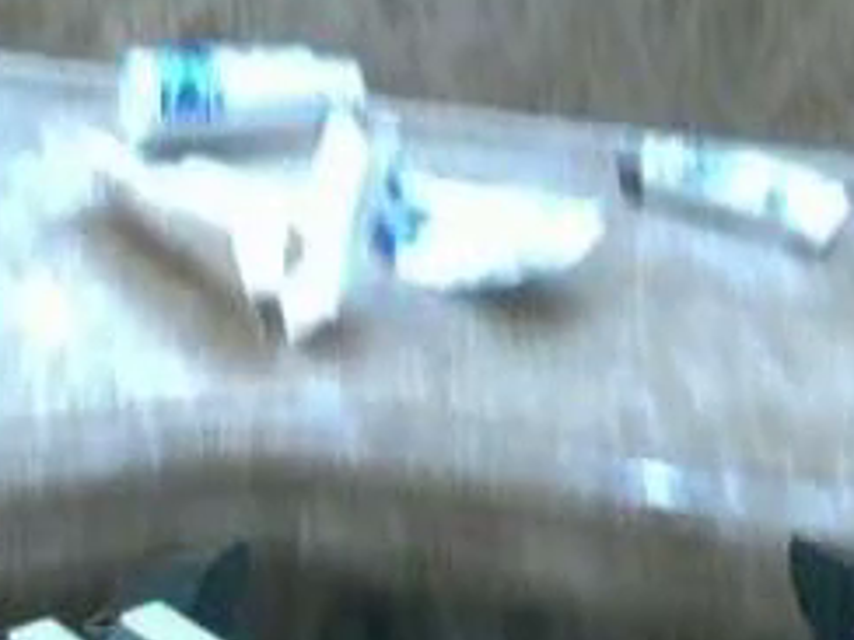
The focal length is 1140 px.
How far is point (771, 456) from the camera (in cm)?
36.7
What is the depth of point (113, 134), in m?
0.640
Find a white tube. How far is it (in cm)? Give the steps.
Position in the image: (712, 180)
Edges: (622, 154), (844, 220)
Size in pixels = √((844 − 622)² + (220 − 154)²) = 232 px
Real size ≈ 11.3 cm
Distance = focal length × real size ÷ size in pixels = 1140 × 11.3 ÷ 232 = 55.5 cm
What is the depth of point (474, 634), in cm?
36.1
